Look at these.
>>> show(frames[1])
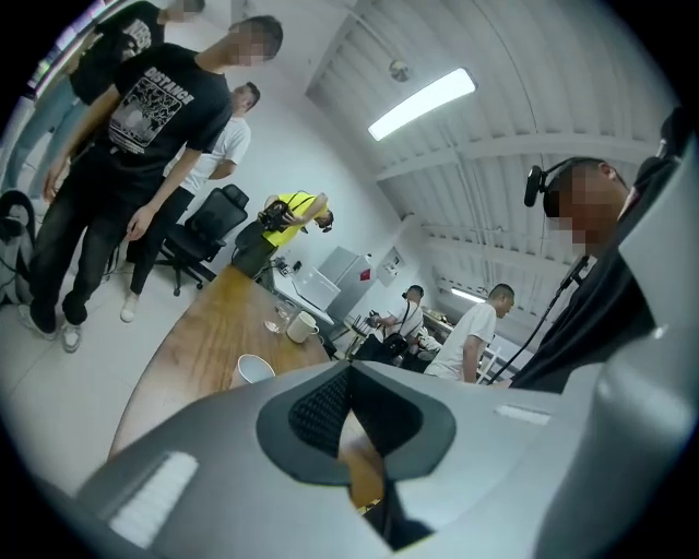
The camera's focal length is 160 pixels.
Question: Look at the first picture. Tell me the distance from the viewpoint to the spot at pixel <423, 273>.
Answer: About 3.39 meters.

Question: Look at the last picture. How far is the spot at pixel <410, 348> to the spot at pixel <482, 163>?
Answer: About 2.19 meters.

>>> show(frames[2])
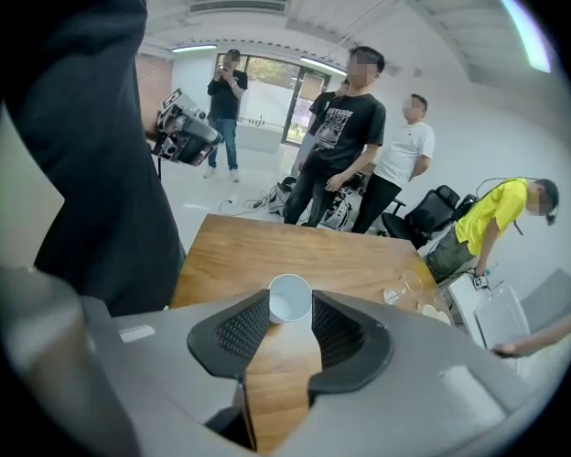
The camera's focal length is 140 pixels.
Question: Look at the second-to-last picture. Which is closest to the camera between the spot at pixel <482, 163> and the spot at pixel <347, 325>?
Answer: The spot at pixel <482, 163>.

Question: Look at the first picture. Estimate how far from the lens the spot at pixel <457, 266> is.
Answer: About 3.02 meters.

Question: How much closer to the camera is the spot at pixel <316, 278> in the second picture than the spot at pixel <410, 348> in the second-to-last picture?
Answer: 1.44 meters.

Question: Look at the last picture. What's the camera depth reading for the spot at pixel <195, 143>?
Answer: About 0.22 meters.

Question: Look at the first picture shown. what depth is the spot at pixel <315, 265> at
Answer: About 2.27 meters.

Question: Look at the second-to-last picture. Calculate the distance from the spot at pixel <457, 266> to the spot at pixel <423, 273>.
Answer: About 0.72 meters.

